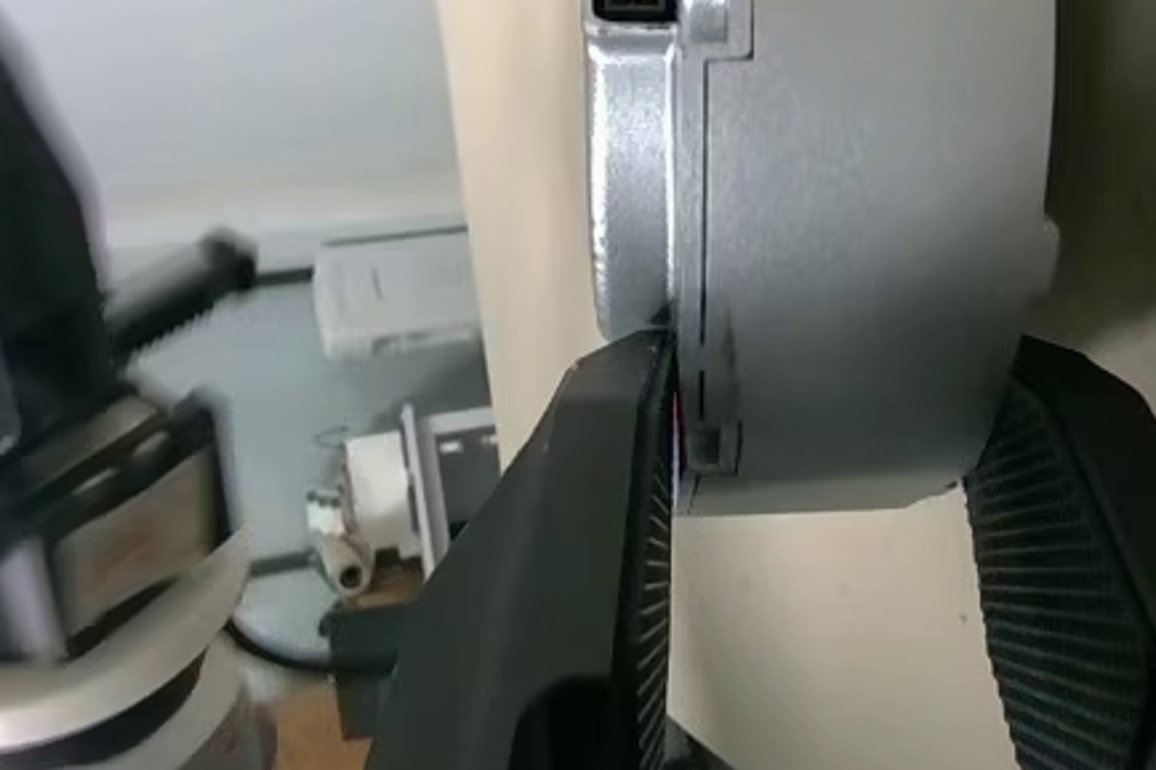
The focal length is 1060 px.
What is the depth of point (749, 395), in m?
0.08
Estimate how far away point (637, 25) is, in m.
0.08
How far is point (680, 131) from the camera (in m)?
0.07
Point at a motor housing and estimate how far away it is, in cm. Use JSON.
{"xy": [851, 57], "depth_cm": 7.4}
